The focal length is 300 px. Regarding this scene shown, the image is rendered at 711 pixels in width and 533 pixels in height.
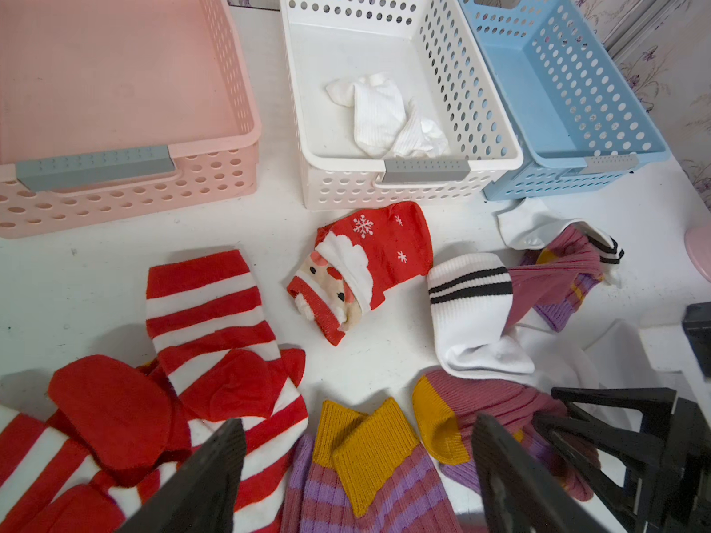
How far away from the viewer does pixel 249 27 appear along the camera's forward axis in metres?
0.375

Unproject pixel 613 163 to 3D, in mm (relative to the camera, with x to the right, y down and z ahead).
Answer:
(274, -103, 311)

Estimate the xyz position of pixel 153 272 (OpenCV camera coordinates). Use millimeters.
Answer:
(-150, 4, 225)

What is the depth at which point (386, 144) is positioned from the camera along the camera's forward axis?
0.328 metres

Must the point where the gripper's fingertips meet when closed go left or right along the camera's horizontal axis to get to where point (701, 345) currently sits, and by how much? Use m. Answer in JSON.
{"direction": "right", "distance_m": 0.179}

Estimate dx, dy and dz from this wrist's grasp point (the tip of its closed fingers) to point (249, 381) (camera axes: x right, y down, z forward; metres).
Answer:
(-0.076, 0.027, 0.117)

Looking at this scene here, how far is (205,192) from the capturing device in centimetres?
26.5

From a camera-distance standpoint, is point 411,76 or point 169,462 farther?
point 411,76

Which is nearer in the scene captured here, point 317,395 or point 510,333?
point 317,395

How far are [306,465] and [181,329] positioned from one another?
12.7 centimetres

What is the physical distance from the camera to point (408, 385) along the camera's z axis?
0.268m

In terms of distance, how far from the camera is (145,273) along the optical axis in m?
0.251

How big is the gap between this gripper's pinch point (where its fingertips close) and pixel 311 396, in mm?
164

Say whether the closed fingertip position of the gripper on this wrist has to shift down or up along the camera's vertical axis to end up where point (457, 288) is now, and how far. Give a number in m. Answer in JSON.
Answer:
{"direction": "up", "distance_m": 0.031}

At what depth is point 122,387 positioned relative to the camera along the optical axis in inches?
7.52

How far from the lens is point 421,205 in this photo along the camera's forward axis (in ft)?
1.113

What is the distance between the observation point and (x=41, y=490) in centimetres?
17.8

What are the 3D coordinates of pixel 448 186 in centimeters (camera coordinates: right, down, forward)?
(9.4, -7.6, 30.1)

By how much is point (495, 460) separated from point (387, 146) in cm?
30.2

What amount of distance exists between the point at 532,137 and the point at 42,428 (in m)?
0.572

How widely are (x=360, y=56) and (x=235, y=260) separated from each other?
12.41 inches

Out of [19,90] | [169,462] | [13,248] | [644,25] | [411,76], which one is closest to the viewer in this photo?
[169,462]

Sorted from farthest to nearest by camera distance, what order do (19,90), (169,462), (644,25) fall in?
1. (644,25)
2. (19,90)
3. (169,462)

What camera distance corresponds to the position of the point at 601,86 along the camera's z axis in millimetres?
396

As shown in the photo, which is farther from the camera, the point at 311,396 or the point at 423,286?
the point at 423,286

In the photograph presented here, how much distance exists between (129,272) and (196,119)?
0.160 meters

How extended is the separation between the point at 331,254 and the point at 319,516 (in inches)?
6.91
